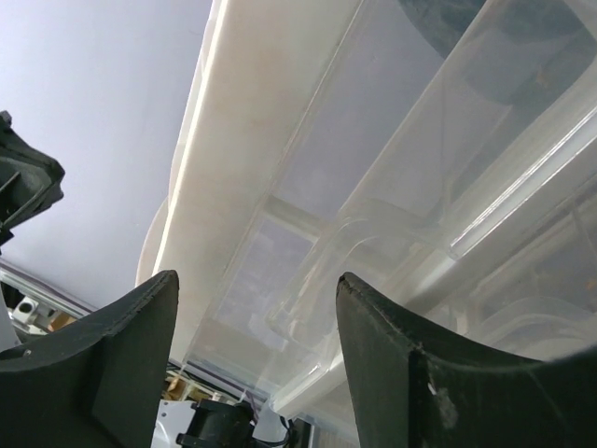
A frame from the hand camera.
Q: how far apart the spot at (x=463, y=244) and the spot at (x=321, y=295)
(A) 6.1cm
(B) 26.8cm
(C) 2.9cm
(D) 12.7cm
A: (A) 6.1cm
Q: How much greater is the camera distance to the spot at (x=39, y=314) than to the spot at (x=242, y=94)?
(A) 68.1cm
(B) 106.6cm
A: (A) 68.1cm
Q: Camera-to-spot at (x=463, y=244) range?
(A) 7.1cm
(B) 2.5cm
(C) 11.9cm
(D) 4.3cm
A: (C) 11.9cm
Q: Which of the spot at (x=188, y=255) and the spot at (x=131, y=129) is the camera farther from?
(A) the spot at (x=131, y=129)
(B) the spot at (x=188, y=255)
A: (A) the spot at (x=131, y=129)
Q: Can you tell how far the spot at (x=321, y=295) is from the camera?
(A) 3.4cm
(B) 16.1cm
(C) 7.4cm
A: (B) 16.1cm
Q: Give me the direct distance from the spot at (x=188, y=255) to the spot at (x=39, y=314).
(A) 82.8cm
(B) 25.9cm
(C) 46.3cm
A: (A) 82.8cm
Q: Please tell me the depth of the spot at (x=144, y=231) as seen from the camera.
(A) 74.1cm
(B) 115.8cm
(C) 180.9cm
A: (A) 74.1cm
